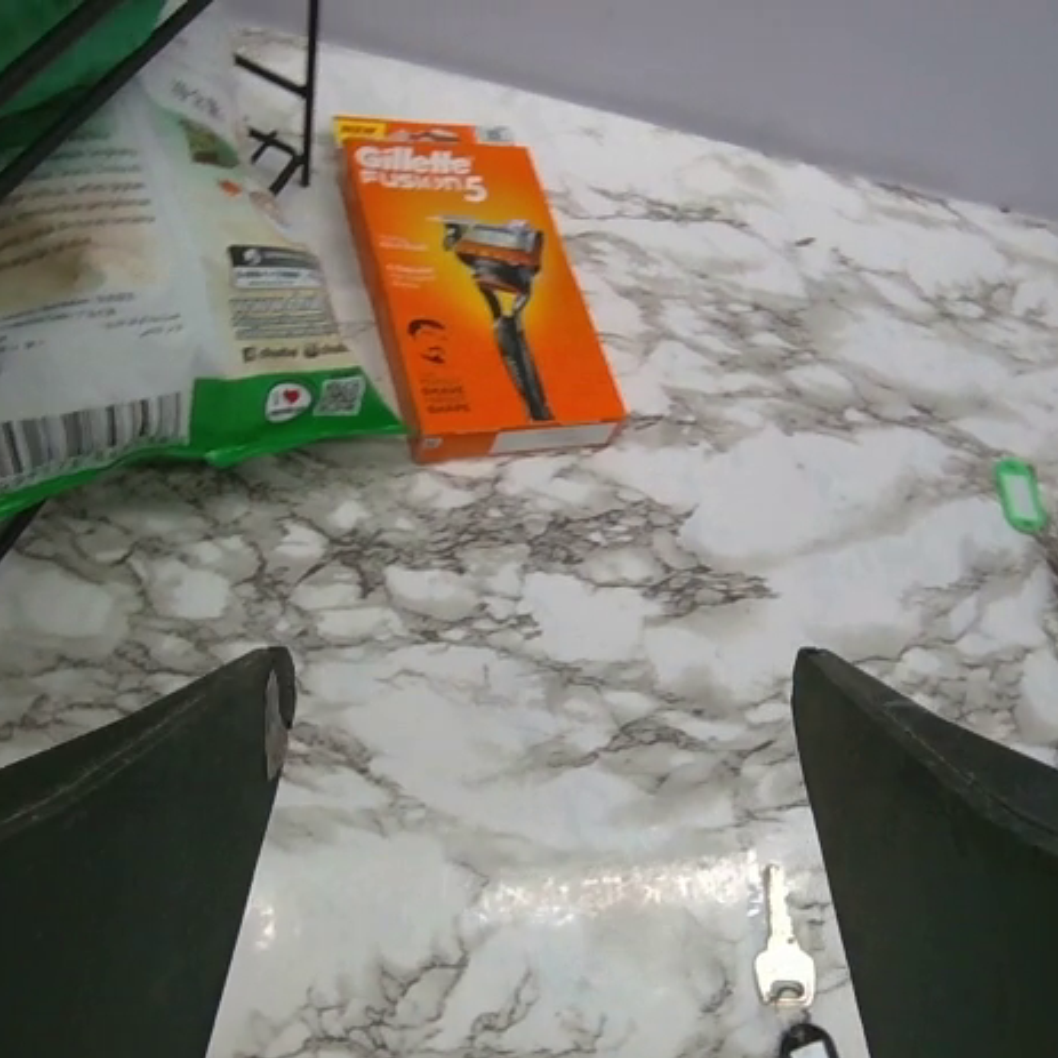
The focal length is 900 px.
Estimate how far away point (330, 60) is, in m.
0.504
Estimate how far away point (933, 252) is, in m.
0.605
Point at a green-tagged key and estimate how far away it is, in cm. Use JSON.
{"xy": [1015, 478], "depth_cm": 52.4}
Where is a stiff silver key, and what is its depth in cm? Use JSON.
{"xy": [782, 970], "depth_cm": 34.9}
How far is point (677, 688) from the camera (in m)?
0.392
